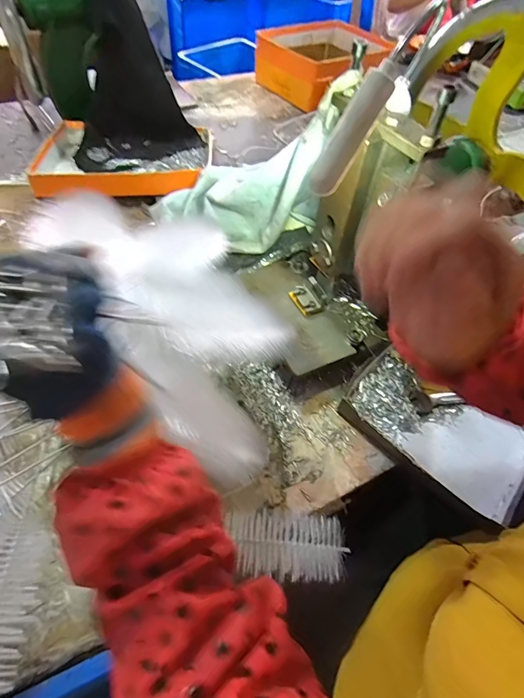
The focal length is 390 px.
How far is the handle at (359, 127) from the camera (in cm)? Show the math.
Endpoints: (392, 60), (315, 193)
True size ≈ 10.7 cm
Apparent size = √((392 - 315)² + (193 - 60)²) = 154 px
Depth = focal length × true size / apparent size = 390 × 10.7 / 154 = 27.1 cm
